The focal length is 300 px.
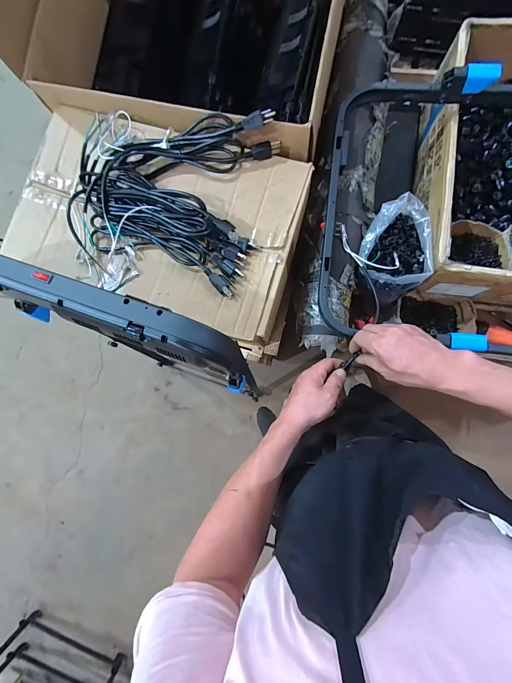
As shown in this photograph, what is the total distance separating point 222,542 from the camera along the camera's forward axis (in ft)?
1.262

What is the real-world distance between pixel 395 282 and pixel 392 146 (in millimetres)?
520

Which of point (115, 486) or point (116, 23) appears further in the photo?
point (115, 486)

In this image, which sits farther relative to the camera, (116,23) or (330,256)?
(116,23)

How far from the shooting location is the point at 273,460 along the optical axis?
44.6 cm

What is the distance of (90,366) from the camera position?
1548 millimetres

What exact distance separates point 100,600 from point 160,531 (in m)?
0.394

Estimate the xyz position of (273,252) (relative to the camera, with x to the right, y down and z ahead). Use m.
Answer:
(0.031, -0.163, 0.547)

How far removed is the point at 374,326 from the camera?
0.476 meters

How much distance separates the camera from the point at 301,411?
0.475 metres

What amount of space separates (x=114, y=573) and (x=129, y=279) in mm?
1543

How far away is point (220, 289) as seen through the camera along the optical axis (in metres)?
0.543

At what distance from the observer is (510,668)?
6.94 inches

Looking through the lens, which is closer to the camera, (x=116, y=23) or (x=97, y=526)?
(x=116, y=23)

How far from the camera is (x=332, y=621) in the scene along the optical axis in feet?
0.696

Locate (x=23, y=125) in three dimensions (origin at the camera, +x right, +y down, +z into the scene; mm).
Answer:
(-1285, -1192, 1656)

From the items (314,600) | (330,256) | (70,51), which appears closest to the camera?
(314,600)

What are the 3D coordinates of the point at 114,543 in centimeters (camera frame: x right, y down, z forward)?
(-67.6, 96.4, 143.5)

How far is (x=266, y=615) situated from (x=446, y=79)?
0.836 meters

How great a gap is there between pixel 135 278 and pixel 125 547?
1.457 metres

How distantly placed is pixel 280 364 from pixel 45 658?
1.796 meters

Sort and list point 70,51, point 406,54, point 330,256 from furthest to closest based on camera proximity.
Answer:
point 406,54, point 70,51, point 330,256

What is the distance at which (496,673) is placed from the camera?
177mm
